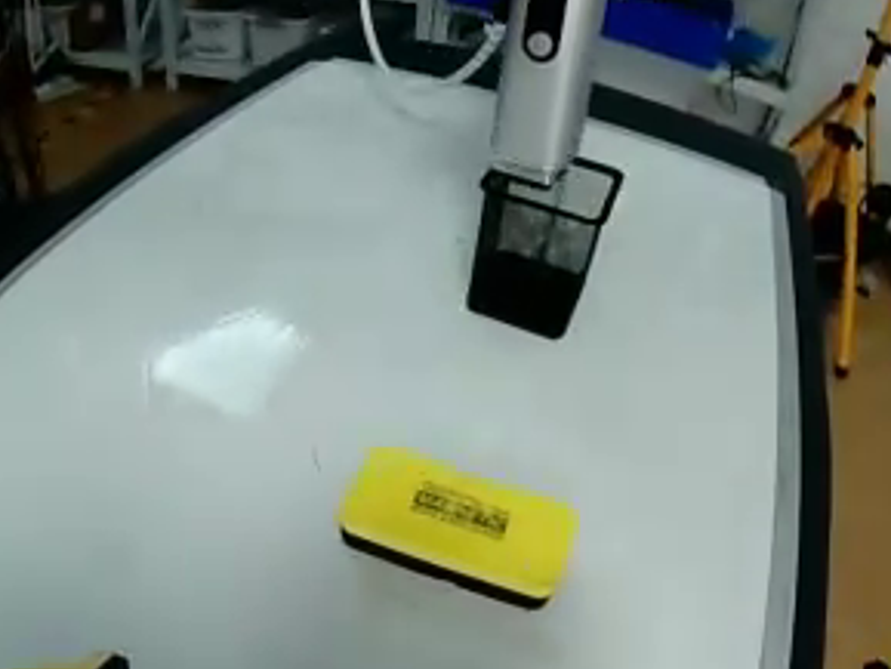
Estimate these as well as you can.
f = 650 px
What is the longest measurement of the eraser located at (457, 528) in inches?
4.3 inches
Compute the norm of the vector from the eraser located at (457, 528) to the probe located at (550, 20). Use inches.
10.2 inches
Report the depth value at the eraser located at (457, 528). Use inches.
11.8 inches
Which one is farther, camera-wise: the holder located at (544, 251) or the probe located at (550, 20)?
The holder
